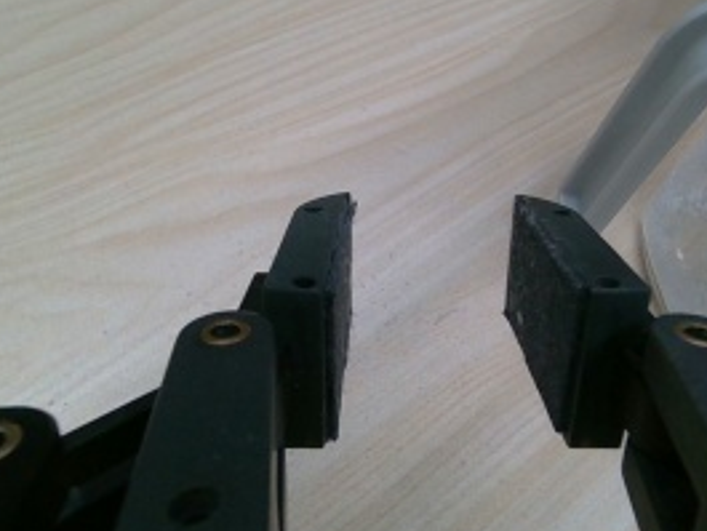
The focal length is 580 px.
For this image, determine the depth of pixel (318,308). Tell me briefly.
The camera is 3.1 inches from pixel (318,308).
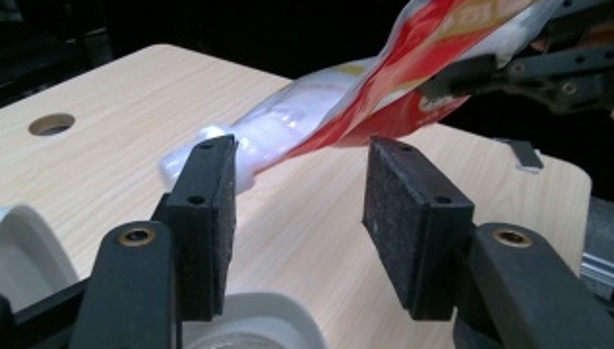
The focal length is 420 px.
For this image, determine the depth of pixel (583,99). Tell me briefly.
The camera is 7.3 inches from pixel (583,99).
